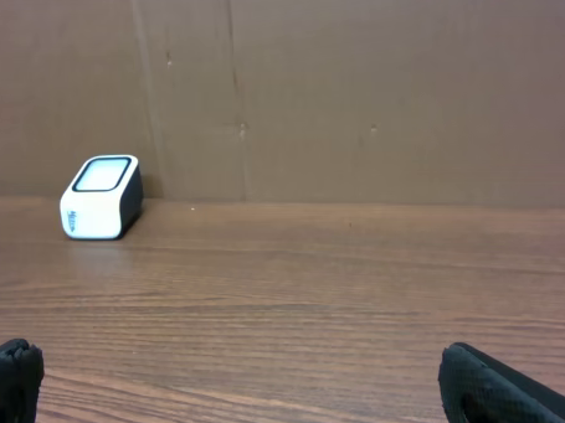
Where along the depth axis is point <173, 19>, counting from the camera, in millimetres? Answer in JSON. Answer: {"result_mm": 558}
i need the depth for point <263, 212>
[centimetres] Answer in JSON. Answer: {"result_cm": 61.0}
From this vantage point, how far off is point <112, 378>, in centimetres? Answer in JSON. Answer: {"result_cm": 32.3}
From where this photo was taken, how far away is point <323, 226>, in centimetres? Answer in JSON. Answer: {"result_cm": 56.4}
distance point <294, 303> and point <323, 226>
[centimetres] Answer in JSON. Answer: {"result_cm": 17.4}
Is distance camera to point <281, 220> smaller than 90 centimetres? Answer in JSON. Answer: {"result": true}
